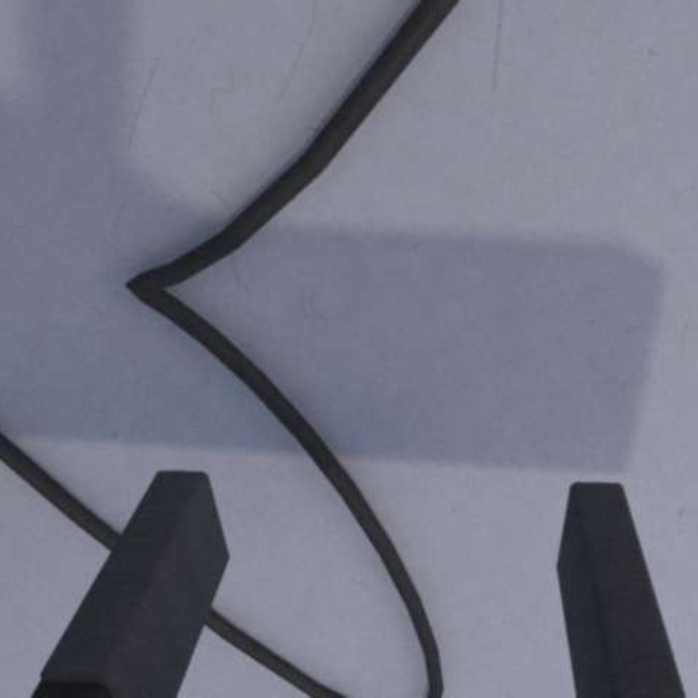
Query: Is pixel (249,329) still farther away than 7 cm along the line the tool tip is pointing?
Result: No
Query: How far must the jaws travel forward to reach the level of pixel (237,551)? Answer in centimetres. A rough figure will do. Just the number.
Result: 3
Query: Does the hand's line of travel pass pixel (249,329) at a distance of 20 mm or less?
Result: No
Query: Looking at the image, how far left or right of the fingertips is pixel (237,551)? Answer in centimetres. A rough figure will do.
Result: 4 left
